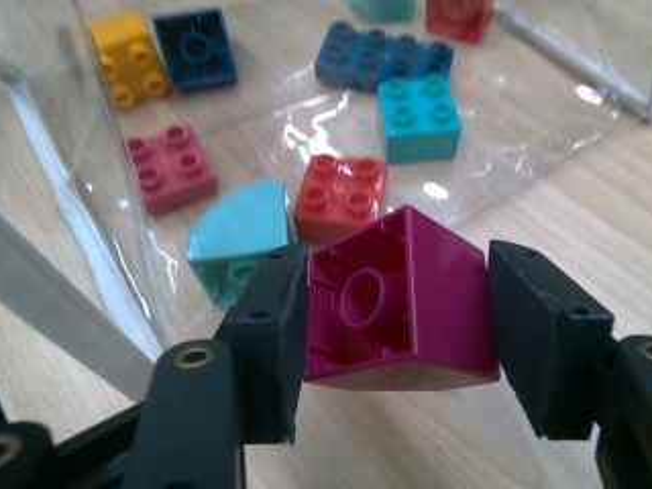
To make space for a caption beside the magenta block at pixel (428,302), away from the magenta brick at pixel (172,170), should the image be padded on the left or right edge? right
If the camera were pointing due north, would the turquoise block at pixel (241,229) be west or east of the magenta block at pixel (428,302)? west
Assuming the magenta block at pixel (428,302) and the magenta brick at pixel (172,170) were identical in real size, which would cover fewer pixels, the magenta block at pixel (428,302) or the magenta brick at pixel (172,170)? the magenta brick
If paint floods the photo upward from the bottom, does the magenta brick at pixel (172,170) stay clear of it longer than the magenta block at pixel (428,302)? yes
